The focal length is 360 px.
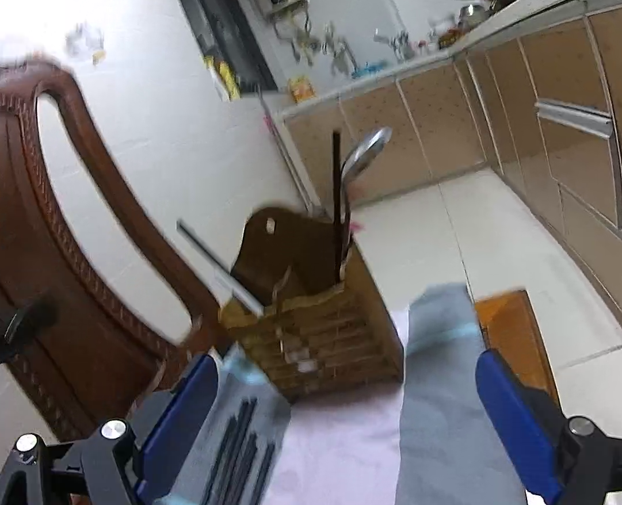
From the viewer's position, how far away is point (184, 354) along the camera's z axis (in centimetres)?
42.2

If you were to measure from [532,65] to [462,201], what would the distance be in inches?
42.89

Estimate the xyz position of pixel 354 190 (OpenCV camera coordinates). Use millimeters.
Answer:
(290, -417, 2349)

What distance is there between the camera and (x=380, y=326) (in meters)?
0.32

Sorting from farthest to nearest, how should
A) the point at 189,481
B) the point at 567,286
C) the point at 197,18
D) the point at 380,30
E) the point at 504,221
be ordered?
the point at 380,30 > the point at 197,18 > the point at 504,221 > the point at 567,286 > the point at 189,481

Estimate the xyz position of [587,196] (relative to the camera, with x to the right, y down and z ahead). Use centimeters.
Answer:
(65.8, -14.1, 65.2)

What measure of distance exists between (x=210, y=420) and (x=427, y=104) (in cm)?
208.6

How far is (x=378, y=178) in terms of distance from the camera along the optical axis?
89.17 inches

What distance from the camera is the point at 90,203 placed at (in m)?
0.81

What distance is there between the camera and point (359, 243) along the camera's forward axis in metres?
1.84

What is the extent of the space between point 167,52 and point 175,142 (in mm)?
470

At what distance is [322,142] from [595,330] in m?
1.94

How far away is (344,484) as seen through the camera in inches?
9.95

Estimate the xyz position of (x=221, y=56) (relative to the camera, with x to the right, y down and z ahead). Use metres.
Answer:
(-0.615, -1.272, 2.006)

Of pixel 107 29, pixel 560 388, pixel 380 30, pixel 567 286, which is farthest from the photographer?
pixel 380 30

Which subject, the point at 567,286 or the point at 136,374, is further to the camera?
the point at 567,286

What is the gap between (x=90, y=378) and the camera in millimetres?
308

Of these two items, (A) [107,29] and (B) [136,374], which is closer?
(B) [136,374]

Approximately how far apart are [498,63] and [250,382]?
1.25 meters

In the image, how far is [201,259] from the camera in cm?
116.8

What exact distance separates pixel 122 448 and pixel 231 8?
9.845 ft

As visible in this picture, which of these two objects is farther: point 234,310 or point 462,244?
point 462,244

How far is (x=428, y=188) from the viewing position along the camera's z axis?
2144 mm
